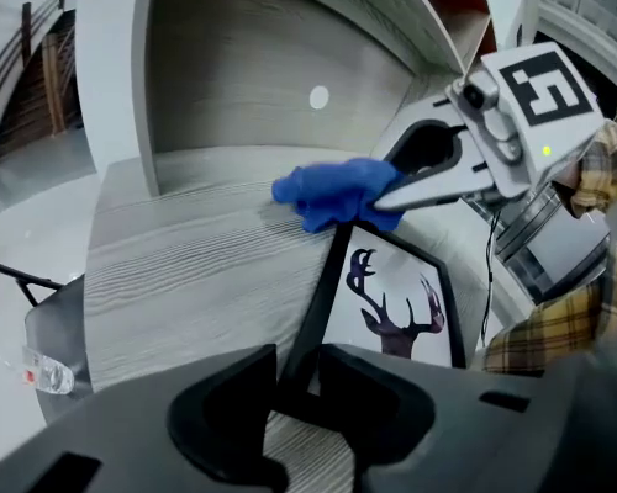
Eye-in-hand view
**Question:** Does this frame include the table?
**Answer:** yes

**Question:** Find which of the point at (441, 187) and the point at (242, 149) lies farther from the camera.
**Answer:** the point at (242, 149)

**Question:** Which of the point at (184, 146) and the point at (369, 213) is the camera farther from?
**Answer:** the point at (184, 146)

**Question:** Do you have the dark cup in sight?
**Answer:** no

